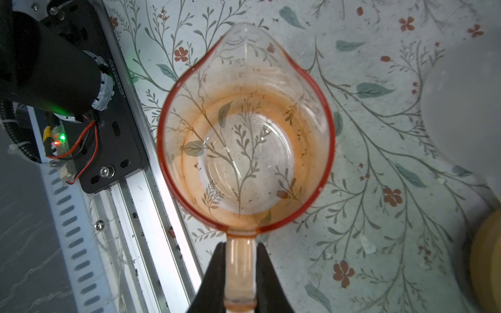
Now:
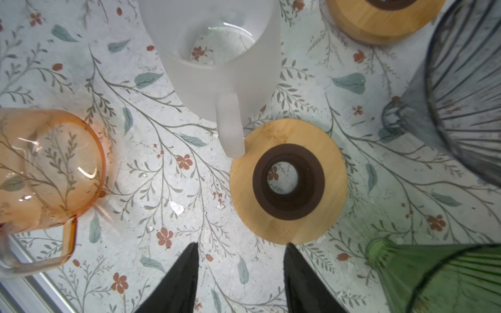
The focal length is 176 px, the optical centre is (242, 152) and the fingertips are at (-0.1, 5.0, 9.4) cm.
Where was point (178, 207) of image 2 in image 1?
[370, 245]
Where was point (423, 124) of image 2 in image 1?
out of view
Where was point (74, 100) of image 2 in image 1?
[283, 86]
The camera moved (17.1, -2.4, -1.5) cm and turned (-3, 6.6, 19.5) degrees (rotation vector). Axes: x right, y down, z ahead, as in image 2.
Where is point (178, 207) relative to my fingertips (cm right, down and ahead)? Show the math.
Same point in image 1: (370, 245)
Lens distortion: small
Corrected for the turn = (370, 245) rotated by (3, -6.6, -19.5) degrees = (359, 187)
Disparity in x = 359 - 178 = 181 px
Pixels from centre = 359 - 242 = 117 px
Depth = (focal length · move right - pixels from centre · move ahead) / disparity = (176 · 17.1 - 117 · (-1.5)) / 181 = (3009.6 - (-175.5)) / 181 = 3185.1 / 181 = 17.6 cm
Right of the camera ≈ -6.3 cm
Down from the camera ≈ 5.1 cm
From the fingertips = (right, down, depth) - fingertips = (-6.3, 5.1, 17.6) - (-0.1, 5.0, 9.4) = (-6.2, 0.1, 8.2) cm
Between the fingers? no
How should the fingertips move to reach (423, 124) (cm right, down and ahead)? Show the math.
Same point in image 1: out of view, so can't triangulate
Depth ≈ 10.2 cm
Right of the camera ≈ 10.6 cm
Down from the camera ≈ -1.5 cm
From the fingertips = (right, down, depth) - fingertips = (10.6, -1.5, 10.2) - (-0.1, 5.0, 9.4) = (10.7, -6.5, 0.8) cm
Between the fingers? no
